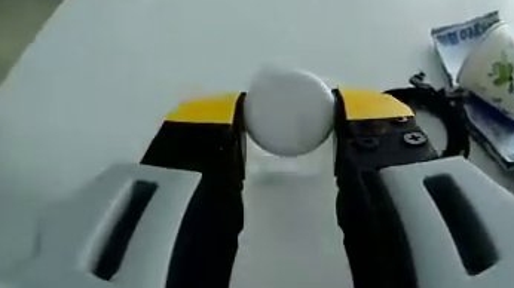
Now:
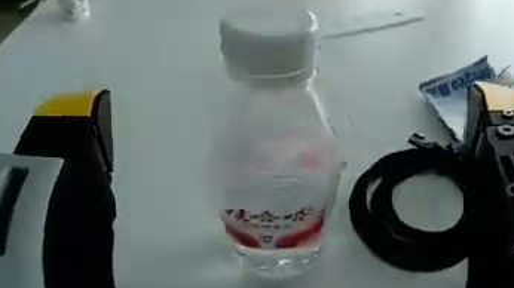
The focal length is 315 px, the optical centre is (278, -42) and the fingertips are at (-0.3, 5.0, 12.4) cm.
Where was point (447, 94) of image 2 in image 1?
[456, 42]
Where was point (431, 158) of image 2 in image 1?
[425, 97]
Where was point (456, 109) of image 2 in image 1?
[457, 57]
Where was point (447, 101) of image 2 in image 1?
[452, 50]
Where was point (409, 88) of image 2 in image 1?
[423, 32]
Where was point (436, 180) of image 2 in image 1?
[426, 118]
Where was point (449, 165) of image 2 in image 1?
[439, 106]
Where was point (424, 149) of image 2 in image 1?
[420, 89]
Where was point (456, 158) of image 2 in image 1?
[448, 102]
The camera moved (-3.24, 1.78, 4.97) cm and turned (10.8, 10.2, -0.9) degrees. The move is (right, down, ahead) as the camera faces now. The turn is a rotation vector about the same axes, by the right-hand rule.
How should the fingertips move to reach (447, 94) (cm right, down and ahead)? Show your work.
Match in image 1: (456, 42)
Lens distortion: too large to triangulate
Estimated depth ~ 28.3 cm
Right of the camera ~ 18.4 cm
Down from the camera ~ 14.8 cm
Offset = (right, down, depth) - fingertips = (18.4, 14.8, 28.3) - (-0.3, 5.0, 12.4) = (18.7, 9.8, 15.9) cm
Between the fingers? no
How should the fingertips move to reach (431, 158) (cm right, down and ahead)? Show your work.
Match in image 1: (425, 97)
Lens distortion: too large to triangulate
Estimated depth ~ 19.7 cm
Right of the camera ~ 12.5 cm
Down from the camera ~ 16.4 cm
Offset = (right, down, depth) - fingertips = (12.5, 16.4, 19.7) - (-0.3, 5.0, 12.4) = (12.8, 11.4, 7.3) cm
Between the fingers? no
